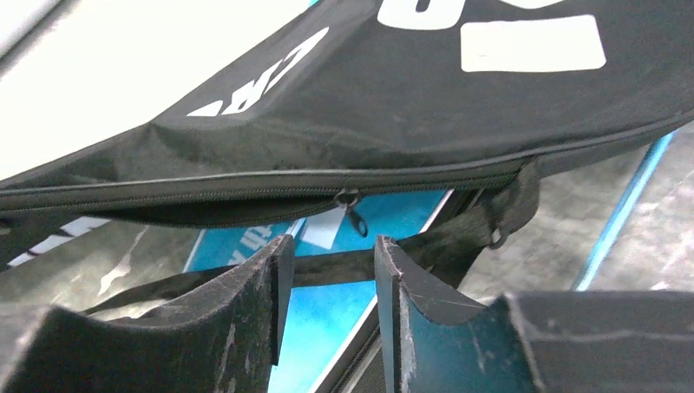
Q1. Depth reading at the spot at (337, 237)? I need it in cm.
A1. I'd estimate 24.7cm.

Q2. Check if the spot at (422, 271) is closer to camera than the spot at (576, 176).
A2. yes

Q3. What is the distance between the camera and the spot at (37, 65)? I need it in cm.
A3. It's 43.5cm away.

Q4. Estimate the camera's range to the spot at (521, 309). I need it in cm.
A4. Depth: 3.3cm.

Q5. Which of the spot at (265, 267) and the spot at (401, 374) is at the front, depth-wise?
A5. It looks like the spot at (401, 374) is nearer.

